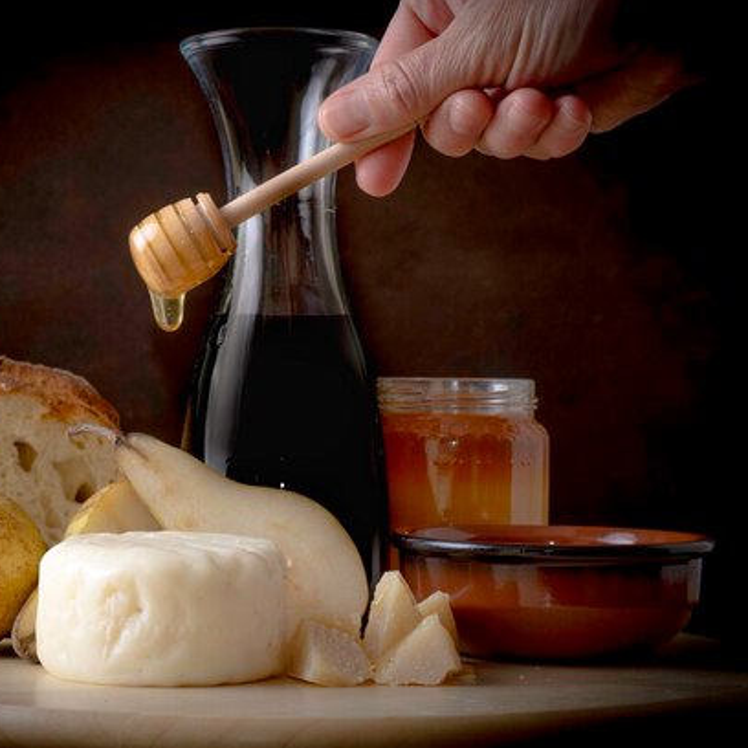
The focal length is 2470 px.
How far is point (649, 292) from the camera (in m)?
1.307
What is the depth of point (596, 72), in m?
1.069
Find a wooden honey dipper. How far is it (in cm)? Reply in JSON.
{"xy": [208, 228], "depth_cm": 97.2}
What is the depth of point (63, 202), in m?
1.305
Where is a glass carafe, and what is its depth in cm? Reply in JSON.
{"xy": [286, 288], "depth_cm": 102.4}
